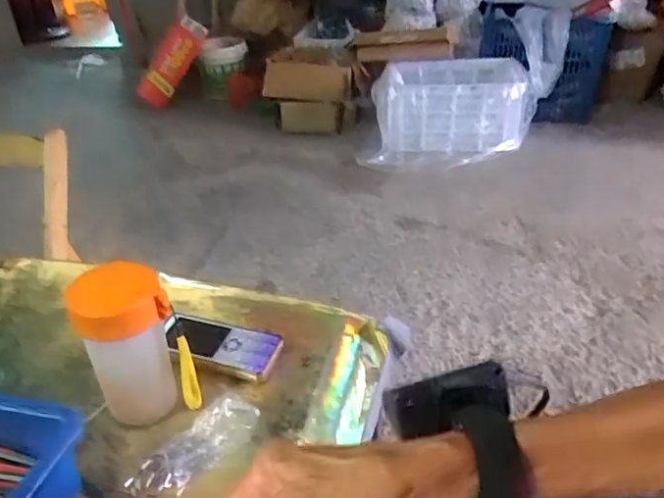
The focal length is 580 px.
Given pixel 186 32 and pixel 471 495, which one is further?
pixel 186 32

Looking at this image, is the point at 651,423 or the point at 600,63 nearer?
the point at 651,423

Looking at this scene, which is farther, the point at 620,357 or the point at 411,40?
the point at 411,40

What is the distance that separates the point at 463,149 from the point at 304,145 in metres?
0.66

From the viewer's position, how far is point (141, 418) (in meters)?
0.49

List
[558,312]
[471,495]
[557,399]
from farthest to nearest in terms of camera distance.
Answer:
[558,312]
[557,399]
[471,495]

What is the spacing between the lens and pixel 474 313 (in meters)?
1.46

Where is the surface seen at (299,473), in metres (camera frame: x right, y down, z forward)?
(-0.016, 0.107, 0.278)

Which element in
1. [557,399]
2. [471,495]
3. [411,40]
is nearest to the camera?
[471,495]

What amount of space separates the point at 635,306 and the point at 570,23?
1.26 metres

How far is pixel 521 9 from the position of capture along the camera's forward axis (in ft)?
8.07

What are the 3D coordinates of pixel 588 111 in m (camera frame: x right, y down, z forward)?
(1.042, -0.562, 2.462)

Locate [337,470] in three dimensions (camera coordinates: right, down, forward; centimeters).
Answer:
(0.2, 10.3, 27.2)

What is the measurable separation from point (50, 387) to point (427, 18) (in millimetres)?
2315

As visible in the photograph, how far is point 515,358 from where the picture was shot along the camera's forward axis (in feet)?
4.42

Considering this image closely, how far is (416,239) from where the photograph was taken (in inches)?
67.85

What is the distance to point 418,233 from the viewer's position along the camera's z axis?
5.738 ft

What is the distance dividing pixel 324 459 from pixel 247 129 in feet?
7.99

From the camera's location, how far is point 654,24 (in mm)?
2387

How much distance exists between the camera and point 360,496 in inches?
10.46

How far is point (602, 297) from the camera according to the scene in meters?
1.49

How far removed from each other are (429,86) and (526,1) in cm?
76.9

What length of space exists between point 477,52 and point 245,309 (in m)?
2.06
